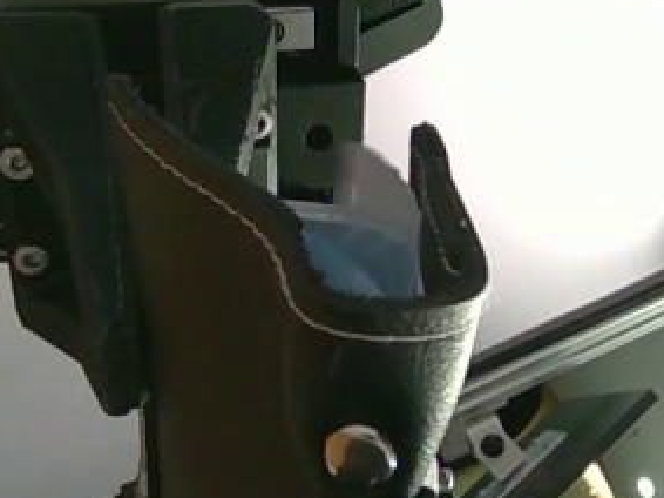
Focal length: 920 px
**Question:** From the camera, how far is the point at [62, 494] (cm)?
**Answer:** 85.6 centimeters from the camera.

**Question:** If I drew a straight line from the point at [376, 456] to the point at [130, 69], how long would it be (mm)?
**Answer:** It's about 115 millimeters.

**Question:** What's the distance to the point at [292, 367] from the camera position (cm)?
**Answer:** Maybe 9.3 centimeters.

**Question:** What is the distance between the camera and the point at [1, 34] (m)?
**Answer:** 0.162 meters from the camera.

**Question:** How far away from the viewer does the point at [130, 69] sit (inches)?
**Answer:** 7.0 inches or so.

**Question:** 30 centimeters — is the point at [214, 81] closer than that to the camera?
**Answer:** Yes

